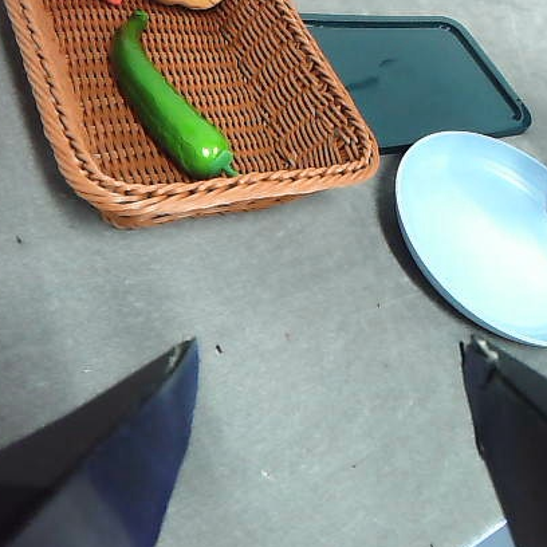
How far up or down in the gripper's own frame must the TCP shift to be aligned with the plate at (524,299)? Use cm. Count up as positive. -13.8
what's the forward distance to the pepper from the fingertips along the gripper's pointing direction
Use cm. 26.1
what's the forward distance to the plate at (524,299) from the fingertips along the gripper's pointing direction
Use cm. 30.2
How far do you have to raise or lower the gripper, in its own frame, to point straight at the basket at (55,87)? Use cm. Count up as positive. 3.1
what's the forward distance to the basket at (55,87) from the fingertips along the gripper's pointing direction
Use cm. 21.4
